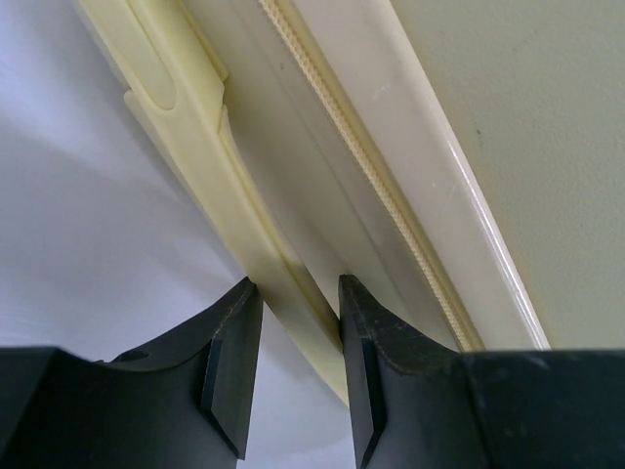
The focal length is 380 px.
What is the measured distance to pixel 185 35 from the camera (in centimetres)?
11.3

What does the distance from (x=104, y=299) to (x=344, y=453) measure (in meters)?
0.17

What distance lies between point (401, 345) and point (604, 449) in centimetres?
5.1

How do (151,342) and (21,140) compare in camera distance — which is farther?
(21,140)

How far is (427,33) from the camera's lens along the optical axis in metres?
0.12

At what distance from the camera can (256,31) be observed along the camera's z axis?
0.392 ft

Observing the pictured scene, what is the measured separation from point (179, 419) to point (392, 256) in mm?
110

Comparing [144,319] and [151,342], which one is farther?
[144,319]

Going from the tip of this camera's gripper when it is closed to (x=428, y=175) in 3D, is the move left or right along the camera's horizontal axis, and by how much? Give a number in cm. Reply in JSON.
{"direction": "right", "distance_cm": 4.7}

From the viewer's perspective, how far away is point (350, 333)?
11.3 cm

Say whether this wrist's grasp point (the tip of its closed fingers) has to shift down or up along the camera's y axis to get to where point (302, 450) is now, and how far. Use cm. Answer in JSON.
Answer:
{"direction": "down", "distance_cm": 10.1}

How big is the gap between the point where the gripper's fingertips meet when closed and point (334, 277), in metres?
0.02

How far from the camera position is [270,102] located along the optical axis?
0.13 metres

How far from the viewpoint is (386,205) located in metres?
0.14

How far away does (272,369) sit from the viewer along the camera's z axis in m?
0.20

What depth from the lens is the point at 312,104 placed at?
12.9 centimetres

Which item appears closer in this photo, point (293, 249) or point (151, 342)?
point (151, 342)

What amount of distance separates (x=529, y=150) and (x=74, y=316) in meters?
0.18

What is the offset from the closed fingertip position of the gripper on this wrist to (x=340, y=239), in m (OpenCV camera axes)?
(0.016, -0.016, 0.007)

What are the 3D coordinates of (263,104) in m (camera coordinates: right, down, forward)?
(-0.018, -0.047, 0.132)

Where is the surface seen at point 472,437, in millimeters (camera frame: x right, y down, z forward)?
(14, 18, 34)

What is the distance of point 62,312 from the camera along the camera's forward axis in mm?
142

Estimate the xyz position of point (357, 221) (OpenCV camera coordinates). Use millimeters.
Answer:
(17, -7, 150)

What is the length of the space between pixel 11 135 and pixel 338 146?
0.396 ft

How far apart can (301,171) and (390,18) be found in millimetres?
58
